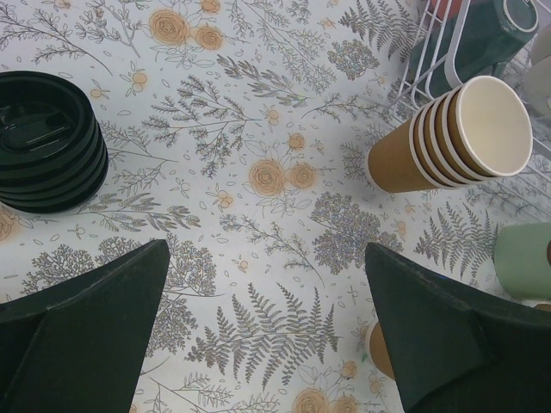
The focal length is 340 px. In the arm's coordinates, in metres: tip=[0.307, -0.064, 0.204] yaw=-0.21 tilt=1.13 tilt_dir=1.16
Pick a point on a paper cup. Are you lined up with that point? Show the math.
Paper cup: at (488, 120)
Going straight down, the gripper lands at: (192, 266)
Gap right in the picture ≈ 0.213 m
Gap up in the picture ≈ 0.120 m
Picture right, in the arm's axes = (cos(yaw), sin(yaw)) = (cos(-0.21), sin(-0.21)) = (0.978, -0.208)
Picture up, in the arm's axes = (-sin(yaw), cos(yaw)) = (0.208, 0.978)
Move = gap right * picture right + gap up * picture up = 0.213 * (0.978, -0.208) + 0.120 * (0.208, 0.978) = (0.233, 0.073) m
Goal = tip + move = (0.307, -0.064) + (0.233, 0.073) = (0.540, 0.009) m
Distance to move = sqrt(0.233^2 + 0.073^2) = 0.244 m
Lined up (within 0.02 m)? 0.244 >= 0.02, so no
